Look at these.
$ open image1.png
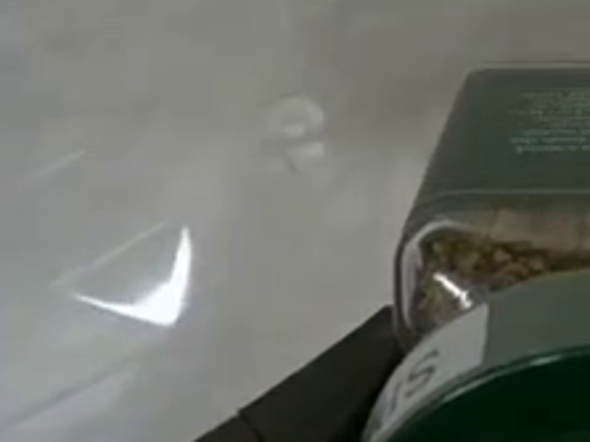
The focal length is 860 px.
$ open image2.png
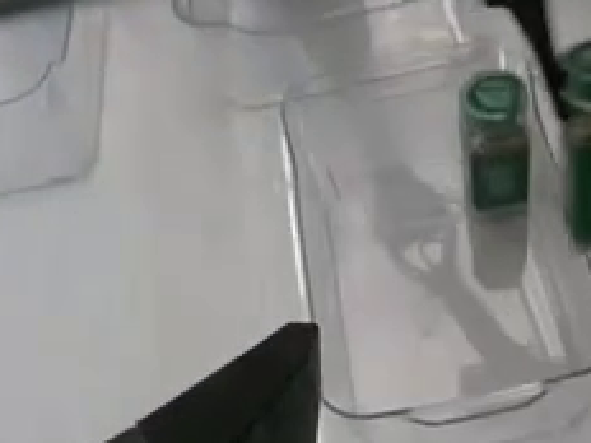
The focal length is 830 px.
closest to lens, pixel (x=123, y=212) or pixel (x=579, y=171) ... pixel (x=579, y=171)
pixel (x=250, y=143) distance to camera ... 68.9 cm
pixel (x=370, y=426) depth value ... 52.9 cm
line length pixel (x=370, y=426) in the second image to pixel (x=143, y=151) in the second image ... 31.3 cm
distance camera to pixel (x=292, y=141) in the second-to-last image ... 17.5 cm
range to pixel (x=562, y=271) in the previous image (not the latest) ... 7.2 cm
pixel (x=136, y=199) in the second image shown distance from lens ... 68.0 cm
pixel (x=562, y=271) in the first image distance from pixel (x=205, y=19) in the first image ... 11.3 cm
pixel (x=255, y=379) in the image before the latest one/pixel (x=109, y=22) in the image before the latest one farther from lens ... pixel (x=255, y=379) in the image before the latest one
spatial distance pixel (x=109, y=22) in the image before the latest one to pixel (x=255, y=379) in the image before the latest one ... 8.3 cm
